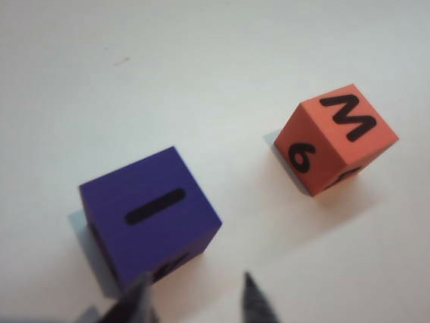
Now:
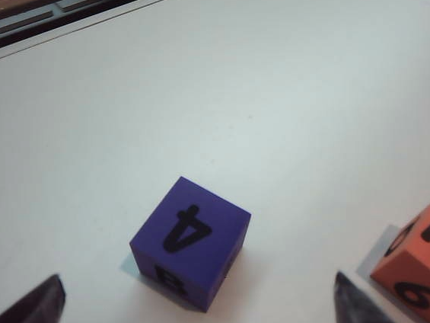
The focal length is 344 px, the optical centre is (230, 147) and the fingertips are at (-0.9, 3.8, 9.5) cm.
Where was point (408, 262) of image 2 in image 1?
[300, 118]
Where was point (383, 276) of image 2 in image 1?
[282, 141]
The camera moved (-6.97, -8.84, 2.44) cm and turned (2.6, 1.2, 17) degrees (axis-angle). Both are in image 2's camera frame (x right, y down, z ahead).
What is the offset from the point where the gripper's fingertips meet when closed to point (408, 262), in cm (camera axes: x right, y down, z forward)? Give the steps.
Match in image 1: (300, 118)
Lens distortion: small
Without the rotation = (300, 118) rotated by (-2.6, -1.2, -17) degrees = (283, 116)
Shift in y = 116 - 262 = -146 px
Pixels from centre = 116 - 147 = -31 px
Depth = (focal length · move down - pixels from centre · move ahead) / shift = (344 · (-8.84) - (-31) · 2.44) / (-146) = (-3040.96 - (-75.64)) / (-146) = -2965.32 / (-146) = 20.3 cm
Right of the camera = (x - centre x) · depth / focal length = (408 - 230) · 20.3 / 344 = 10.5 cm
Down from the camera = (y - centre y) · depth / focal length = (262 - 147) · 20.3 / 344 = 6.8 cm
Offset = (right, down, depth) - fingertips = (10.5, 6.8, 20.3) - (-0.9, 3.8, 9.5) = (11.4, 3.0, 10.8) cm
If I closed now, would that point be between the fingertips? no
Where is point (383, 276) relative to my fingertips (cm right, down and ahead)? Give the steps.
Match in image 1: (282, 141)
Lens distortion: small
Without the rotation = (282, 141) rotated by (-2.6, -1.2, -17) degrees = (273, 143)
Shift in y = 143 - 276 = -133 px
Pixels from centre = 143 - 147 = -4 px
Depth = (focal length · move down - pixels from centre · move ahead) / shift = (344 · (-8.84) - (-4) · 2.44) / (-133) = (-3040.96 - (-9.76)) / (-133) = -3031.2 / (-133) = 22.8 cm
Right of the camera ≈ 10.0 cm
Down from the camera ≈ 8.4 cm
Offset = (right, down, depth) - fingertips = (10.0, 8.4, 22.8) - (-0.9, 3.8, 9.5) = (10.9, 4.6, 13.3) cm
If I closed now, would that point be between the fingertips? no
